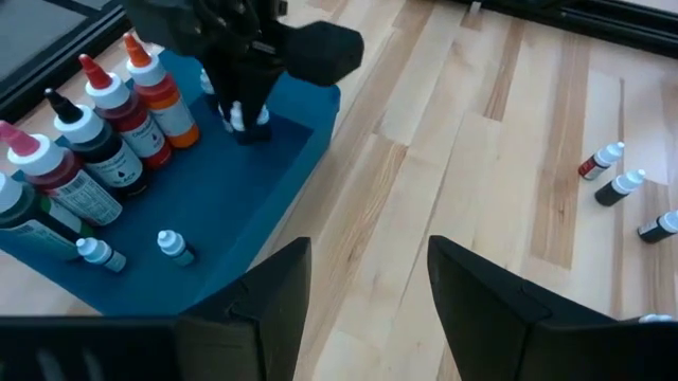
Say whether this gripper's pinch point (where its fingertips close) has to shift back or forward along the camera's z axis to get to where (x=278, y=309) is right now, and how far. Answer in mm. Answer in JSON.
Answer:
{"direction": "back", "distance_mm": 39}

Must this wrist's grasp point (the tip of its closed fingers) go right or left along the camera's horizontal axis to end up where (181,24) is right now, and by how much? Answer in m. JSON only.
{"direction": "left", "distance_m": 0.099}

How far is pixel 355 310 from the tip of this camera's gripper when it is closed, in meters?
0.19

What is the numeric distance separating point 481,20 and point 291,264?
533 mm

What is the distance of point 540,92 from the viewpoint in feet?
1.38

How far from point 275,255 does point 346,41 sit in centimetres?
18.7

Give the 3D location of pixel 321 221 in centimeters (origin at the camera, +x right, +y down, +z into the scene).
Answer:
(-1.9, 2.6, 32.4)

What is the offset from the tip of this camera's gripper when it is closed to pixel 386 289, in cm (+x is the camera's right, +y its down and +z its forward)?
(2.8, 6.3, 18.4)

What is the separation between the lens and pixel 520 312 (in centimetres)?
6.0

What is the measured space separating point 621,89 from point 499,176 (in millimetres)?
233

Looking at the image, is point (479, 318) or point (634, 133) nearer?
point (479, 318)

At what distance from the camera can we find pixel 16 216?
22.8 centimetres

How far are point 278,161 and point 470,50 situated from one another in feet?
1.00

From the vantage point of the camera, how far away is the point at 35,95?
0.38 meters

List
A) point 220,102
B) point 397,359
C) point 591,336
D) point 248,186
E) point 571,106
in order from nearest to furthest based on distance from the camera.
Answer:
point 591,336 → point 397,359 → point 220,102 → point 248,186 → point 571,106

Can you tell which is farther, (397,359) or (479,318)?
(397,359)

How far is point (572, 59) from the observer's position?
45.6 centimetres

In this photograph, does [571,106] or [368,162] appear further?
[571,106]

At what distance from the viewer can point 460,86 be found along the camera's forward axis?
42.2 cm

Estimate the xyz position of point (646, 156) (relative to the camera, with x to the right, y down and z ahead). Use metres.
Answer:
(0.339, -0.042, 0.376)

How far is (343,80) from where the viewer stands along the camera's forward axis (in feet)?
1.38

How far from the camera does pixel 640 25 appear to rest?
476mm

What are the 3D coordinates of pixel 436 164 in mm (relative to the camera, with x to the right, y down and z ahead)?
(101, -31, 361)

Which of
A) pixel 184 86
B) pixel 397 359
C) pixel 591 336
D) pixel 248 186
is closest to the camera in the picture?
pixel 591 336

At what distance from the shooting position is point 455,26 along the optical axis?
1.583 feet

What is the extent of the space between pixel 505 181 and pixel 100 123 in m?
0.37

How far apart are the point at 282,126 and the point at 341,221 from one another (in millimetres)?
132
